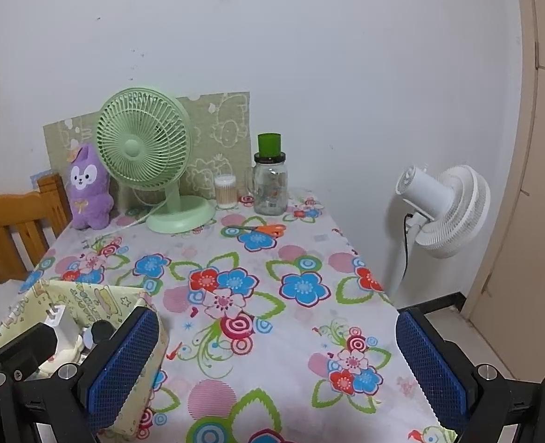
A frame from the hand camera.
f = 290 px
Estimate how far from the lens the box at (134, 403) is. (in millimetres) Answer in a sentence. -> From the viewpoint of this photo, the box at (134, 403) is 231 mm away.
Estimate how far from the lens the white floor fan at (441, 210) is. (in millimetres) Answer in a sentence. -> From the viewpoint of this photo, the white floor fan at (441, 210) is 702 mm away.
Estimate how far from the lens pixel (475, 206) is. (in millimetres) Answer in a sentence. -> From the viewpoint of this photo, pixel (475, 206) is 605 mm away.
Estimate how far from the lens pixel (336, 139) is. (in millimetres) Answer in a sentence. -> From the viewpoint of this photo, pixel (336, 139) is 775 mm away.
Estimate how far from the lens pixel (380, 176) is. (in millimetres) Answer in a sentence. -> From the viewpoint of this photo, pixel (380, 176) is 850 mm away.
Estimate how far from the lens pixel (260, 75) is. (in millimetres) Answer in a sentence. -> From the viewpoint of this photo, pixel (260, 75) is 662 mm away.
